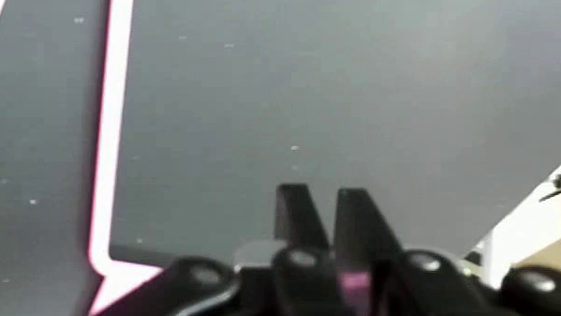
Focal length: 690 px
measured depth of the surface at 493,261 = 100.7 cm
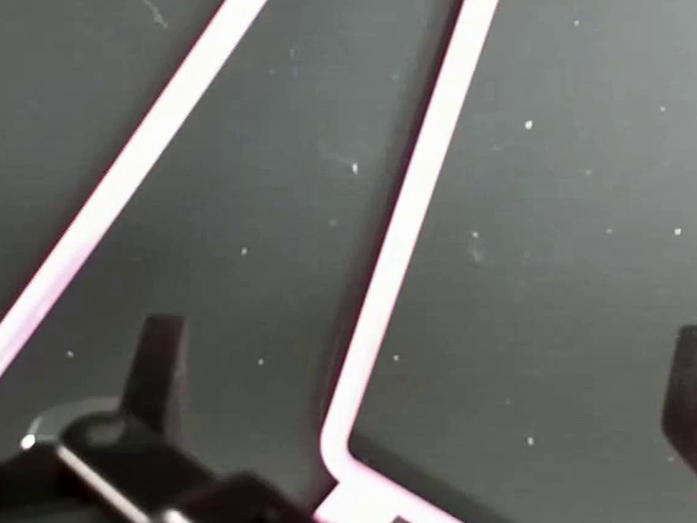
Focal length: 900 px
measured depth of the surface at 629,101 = 23.5 cm
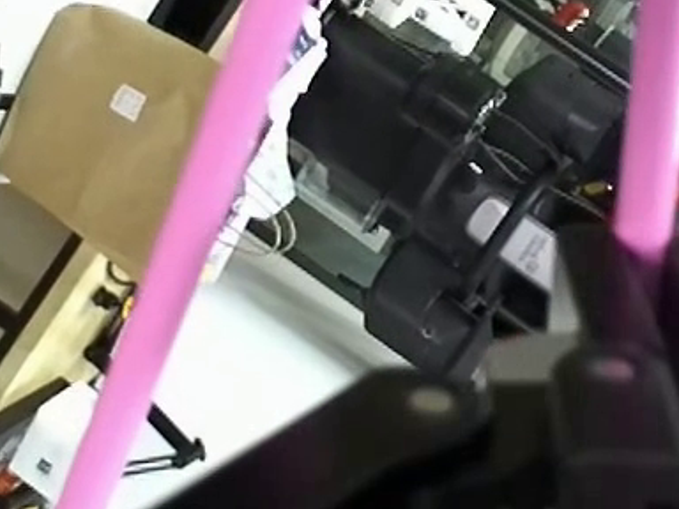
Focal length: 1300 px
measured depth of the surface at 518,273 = 253.7 cm
